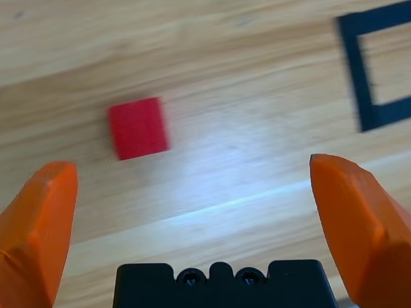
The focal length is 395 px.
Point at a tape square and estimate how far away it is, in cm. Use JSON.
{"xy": [400, 61], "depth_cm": 34.3}
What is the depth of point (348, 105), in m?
0.34
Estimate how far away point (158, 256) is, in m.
0.33
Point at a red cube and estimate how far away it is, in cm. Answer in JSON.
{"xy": [138, 128], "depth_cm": 28.4}
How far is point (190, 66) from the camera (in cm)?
32.7
